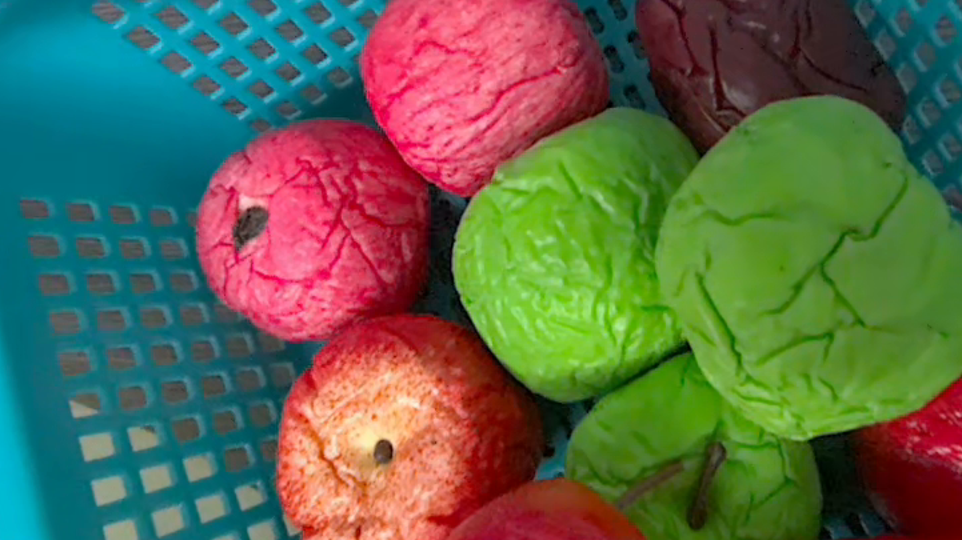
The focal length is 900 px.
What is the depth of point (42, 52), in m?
0.24
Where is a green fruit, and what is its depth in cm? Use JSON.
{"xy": [555, 244], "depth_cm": 21.9}
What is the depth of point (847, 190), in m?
0.17
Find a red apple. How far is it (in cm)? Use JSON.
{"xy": [412, 432], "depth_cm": 22.8}
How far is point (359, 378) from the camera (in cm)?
23.2
